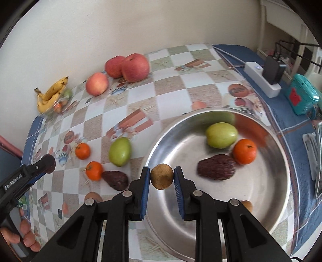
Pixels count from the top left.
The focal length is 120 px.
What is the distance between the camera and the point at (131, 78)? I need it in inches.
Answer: It's 10.8 inches away.
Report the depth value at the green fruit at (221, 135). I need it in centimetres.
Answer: I'd estimate 15.6 centimetres.
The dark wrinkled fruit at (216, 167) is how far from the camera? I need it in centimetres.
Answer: It's roughly 14.3 centimetres from the lens.
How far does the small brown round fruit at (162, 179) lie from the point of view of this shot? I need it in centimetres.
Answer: Roughly 11.0 centimetres.
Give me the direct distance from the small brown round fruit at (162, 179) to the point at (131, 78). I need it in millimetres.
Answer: It's about 258 millimetres.
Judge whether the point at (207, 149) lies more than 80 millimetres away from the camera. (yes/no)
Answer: Yes.
